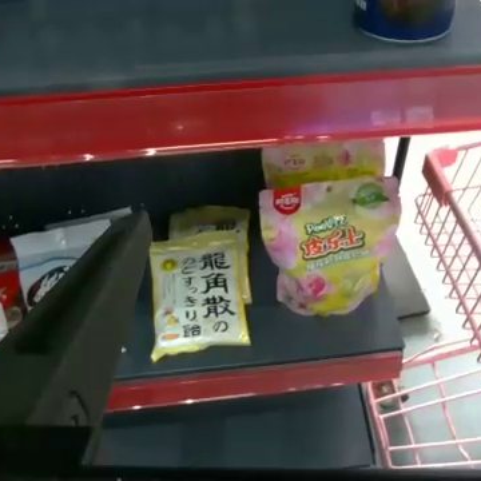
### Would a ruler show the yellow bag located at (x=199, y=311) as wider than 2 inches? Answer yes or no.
yes

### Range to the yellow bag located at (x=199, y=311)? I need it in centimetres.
60.5 centimetres

